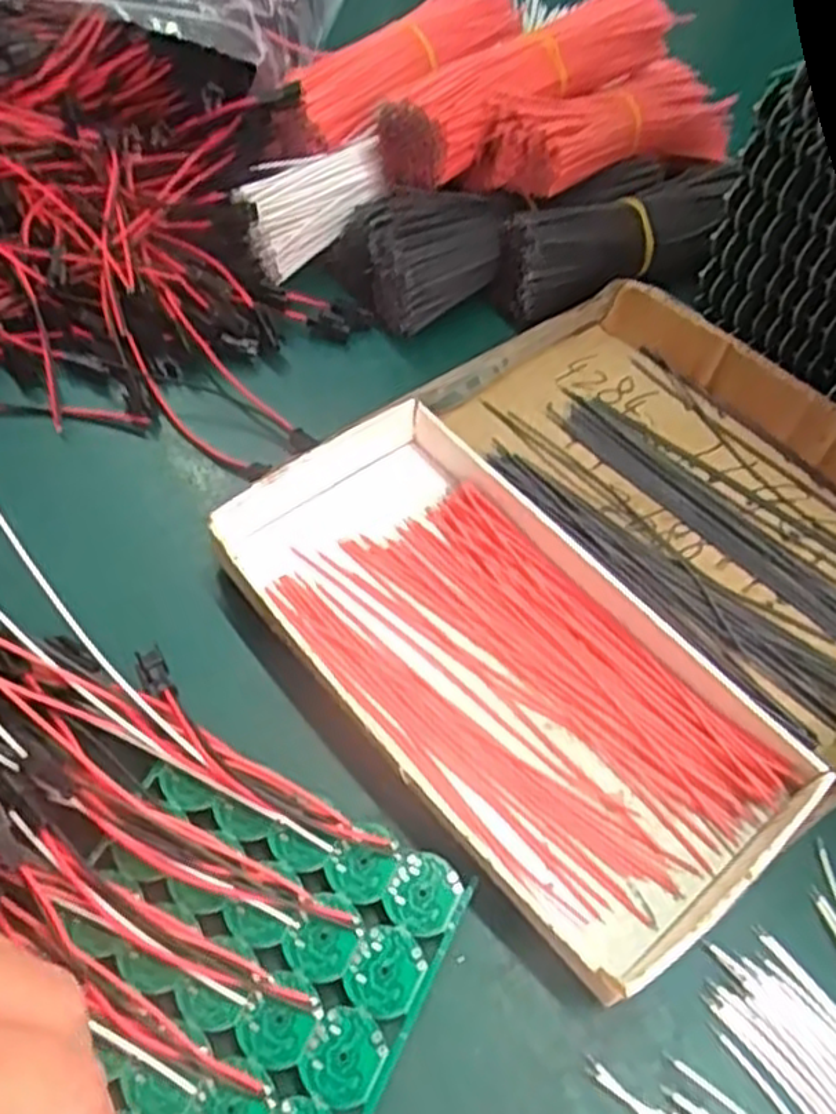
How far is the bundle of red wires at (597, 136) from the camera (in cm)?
39.2
